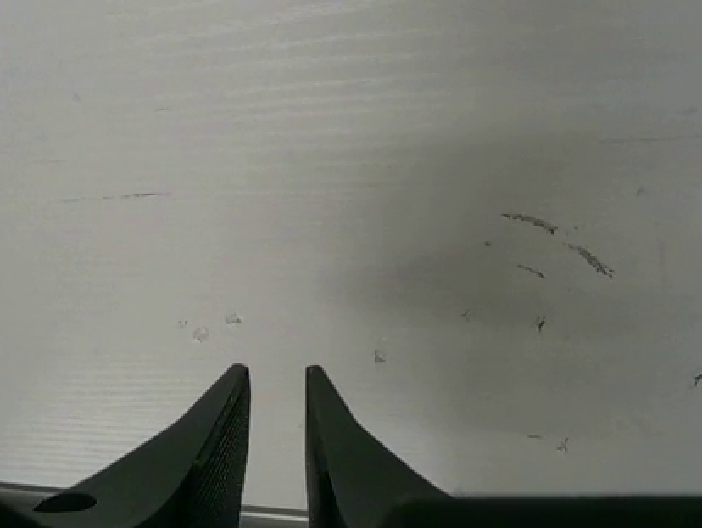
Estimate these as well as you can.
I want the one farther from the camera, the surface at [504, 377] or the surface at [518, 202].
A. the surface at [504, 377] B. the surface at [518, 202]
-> A.
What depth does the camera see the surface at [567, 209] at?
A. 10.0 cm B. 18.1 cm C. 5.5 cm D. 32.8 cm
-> B.
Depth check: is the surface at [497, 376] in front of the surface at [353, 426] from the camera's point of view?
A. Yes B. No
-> B.
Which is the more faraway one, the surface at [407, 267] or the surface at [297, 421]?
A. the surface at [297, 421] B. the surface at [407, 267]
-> A.
